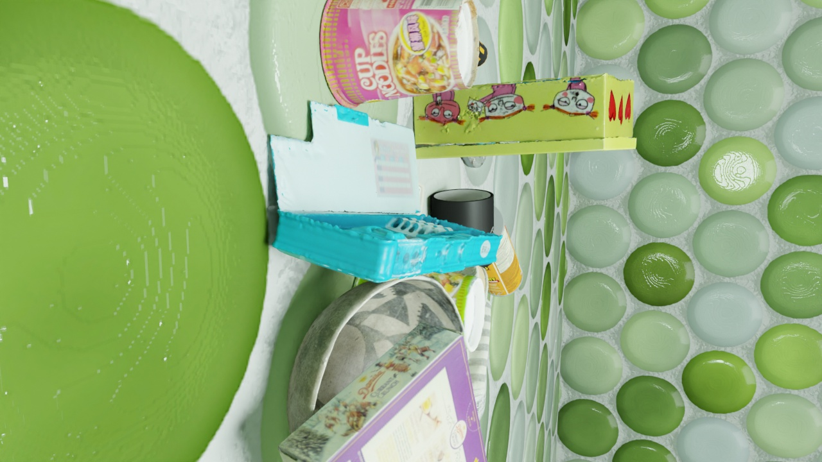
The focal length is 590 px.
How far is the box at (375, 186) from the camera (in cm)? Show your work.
Opposite edges: (269, 167), (501, 237)
Real size ≈ 20.0 cm
Size in pixels = √((501 − 269)² + (237 − 167)²) = 242 px
Distance from the camera = focal length × real size ÷ size in pixels = 590 × 20.0 ÷ 242 = 48.8 cm
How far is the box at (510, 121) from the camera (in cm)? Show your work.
Opposite edges: (414, 121), (634, 110)
Real size ≈ 24.3 cm
Size in pixels = √((634 − 414)² + (121 − 110)²) = 220 px
Distance from the camera = focal length × real size ÷ size in pixels = 590 × 24.3 ÷ 220 = 65.2 cm
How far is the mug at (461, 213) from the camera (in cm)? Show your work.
Opposite edges: (428, 202), (494, 212)
Real size ≈ 8.7 cm
Size in pixels = √((494 − 428)² + (212 − 202)²) = 67 px
Distance from the camera = focal length × real size ÷ size in pixels = 590 × 8.7 ÷ 67 = 76.6 cm
